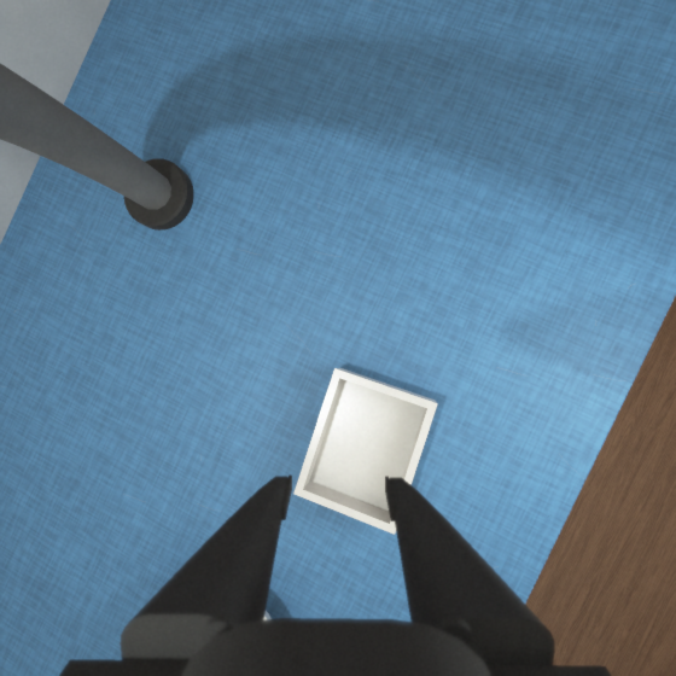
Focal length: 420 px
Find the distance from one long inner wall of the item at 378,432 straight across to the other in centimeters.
approx. 10.2 cm
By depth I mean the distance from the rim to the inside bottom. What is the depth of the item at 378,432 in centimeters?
approx. 3.3 cm
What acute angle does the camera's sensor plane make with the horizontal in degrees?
approx. 9°
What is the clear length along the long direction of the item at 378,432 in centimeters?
approx. 13.2 cm
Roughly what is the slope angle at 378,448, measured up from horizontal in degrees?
approx. 0°
